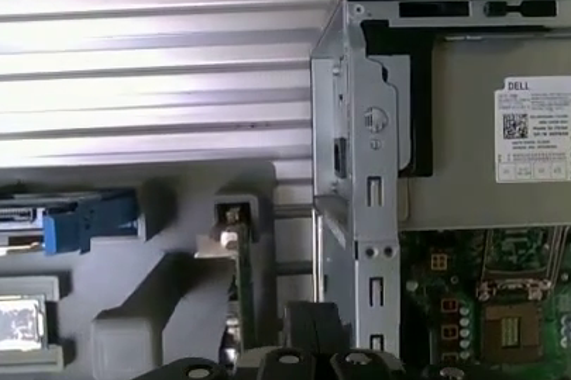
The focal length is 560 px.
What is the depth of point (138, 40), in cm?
37.4
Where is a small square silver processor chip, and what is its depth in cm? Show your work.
Position in the image: (19, 317)
Edge pixels: (18, 296), (18, 351)
Size in the image = 351 - 296 = 55 px
Physical size ≈ 3.6 cm
Depth = focal length * physical size / size in the image = 560 * 3.6 / 55 = 36.7 cm
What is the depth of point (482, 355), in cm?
37.3
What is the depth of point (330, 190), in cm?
36.6
